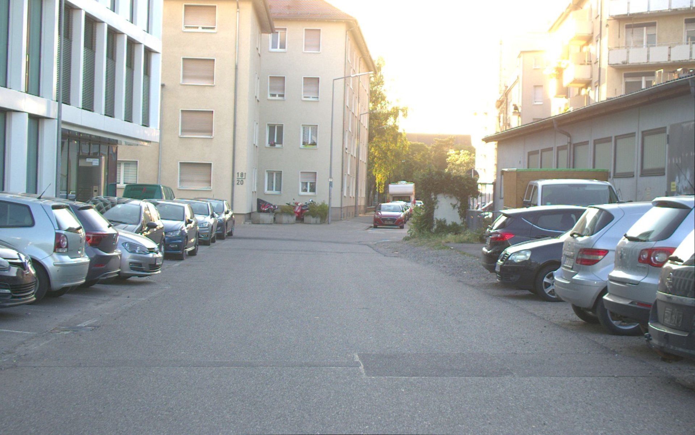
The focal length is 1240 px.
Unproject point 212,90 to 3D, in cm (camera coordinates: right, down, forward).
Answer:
(-701, -645, 6568)

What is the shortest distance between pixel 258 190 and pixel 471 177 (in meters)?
21.2

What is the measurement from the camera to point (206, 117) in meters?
66.0

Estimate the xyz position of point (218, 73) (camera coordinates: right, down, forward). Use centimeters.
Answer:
(-673, -739, 6601)

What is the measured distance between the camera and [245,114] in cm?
6579

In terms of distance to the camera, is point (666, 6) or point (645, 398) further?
point (666, 6)

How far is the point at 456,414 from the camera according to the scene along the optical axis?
886 cm

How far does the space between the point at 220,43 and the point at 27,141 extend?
34.7 m

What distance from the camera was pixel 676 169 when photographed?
86.8ft

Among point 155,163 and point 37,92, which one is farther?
point 155,163

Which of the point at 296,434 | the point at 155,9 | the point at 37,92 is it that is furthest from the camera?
the point at 155,9

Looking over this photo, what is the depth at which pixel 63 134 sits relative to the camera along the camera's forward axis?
34498mm

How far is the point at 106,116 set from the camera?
38.9m

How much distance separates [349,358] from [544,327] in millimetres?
3890

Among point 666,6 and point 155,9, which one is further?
point 666,6

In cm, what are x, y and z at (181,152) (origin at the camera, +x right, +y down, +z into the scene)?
(-869, -320, 6576)

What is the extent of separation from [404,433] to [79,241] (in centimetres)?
993

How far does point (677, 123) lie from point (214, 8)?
140ft

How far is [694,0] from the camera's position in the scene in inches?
2650

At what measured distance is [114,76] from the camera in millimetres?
39582

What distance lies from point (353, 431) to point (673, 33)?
64884 millimetres

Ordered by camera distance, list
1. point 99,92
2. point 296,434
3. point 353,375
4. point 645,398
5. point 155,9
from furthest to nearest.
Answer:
point 155,9
point 99,92
point 353,375
point 645,398
point 296,434

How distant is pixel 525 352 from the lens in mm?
12544
